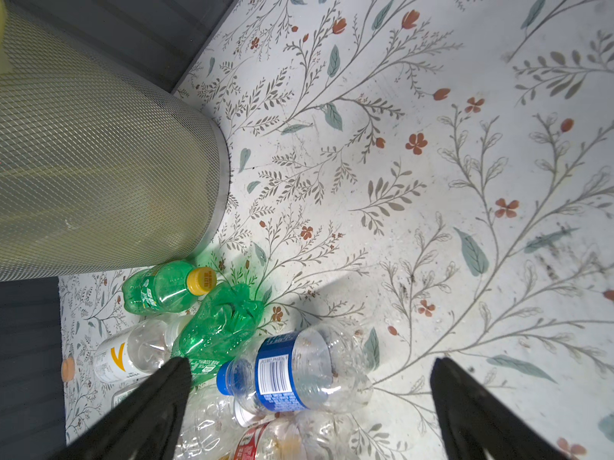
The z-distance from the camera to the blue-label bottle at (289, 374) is 19.8 cm.
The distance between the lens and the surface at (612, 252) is 14.6 cm.
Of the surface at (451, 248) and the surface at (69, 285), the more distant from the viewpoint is the surface at (69, 285).
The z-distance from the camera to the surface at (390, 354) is 21.4 cm.
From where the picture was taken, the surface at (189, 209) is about 30.9 cm away.
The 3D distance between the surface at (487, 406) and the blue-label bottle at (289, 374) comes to 15.3 cm.
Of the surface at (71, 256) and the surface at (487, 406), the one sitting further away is the surface at (71, 256).
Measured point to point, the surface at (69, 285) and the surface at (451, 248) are 85.7 cm apart.
